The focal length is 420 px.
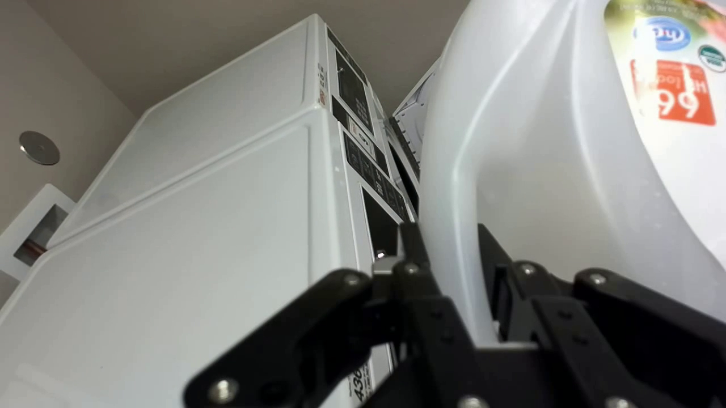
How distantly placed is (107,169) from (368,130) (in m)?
0.701

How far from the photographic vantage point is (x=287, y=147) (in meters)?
0.673

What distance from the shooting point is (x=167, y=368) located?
1.386ft

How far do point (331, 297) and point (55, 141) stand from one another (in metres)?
1.380

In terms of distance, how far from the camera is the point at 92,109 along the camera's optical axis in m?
1.364

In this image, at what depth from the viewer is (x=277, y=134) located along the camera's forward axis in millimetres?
725

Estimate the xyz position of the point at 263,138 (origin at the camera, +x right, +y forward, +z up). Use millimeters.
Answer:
(-181, 739, 117)

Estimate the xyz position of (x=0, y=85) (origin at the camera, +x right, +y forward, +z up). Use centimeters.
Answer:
(-96.8, 110.6, 31.7)

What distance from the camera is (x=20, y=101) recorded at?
1.135 metres

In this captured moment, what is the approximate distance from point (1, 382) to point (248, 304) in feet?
1.300

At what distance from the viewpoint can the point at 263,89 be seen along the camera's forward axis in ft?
3.141

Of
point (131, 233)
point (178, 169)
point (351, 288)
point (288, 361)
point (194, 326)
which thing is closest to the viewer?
point (288, 361)

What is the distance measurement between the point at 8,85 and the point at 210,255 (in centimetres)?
103.9

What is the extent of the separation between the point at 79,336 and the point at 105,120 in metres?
1.084

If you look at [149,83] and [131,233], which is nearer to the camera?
[131,233]

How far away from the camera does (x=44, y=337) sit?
58.6 centimetres

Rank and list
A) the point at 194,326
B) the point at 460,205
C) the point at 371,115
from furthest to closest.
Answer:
the point at 371,115
the point at 194,326
the point at 460,205

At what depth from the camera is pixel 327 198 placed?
1.679ft

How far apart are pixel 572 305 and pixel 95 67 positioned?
1.736 meters

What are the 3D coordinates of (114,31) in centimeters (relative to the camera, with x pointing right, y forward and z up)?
(-82.0, 136.0, 56.6)

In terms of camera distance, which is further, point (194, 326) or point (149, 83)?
point (149, 83)

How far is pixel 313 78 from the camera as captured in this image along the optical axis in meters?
0.829

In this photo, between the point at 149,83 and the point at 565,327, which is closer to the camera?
the point at 565,327
